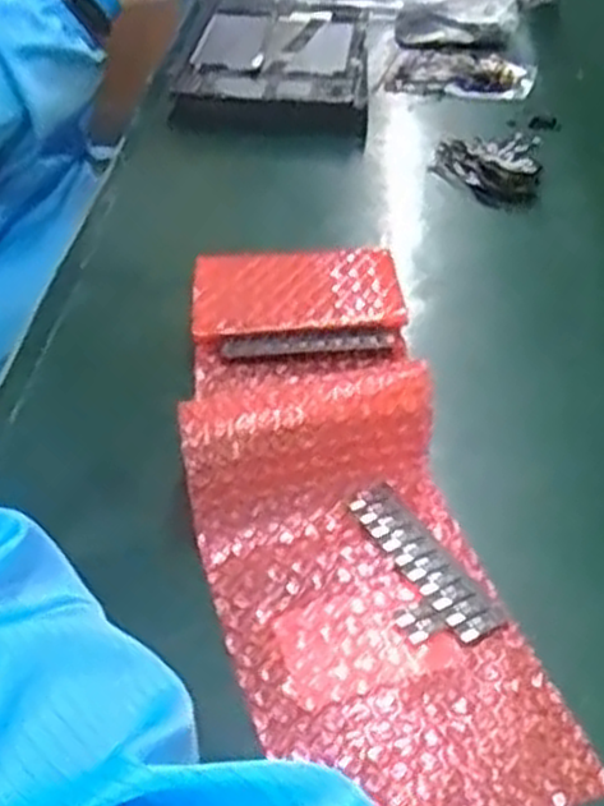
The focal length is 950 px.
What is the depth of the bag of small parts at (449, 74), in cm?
89.6
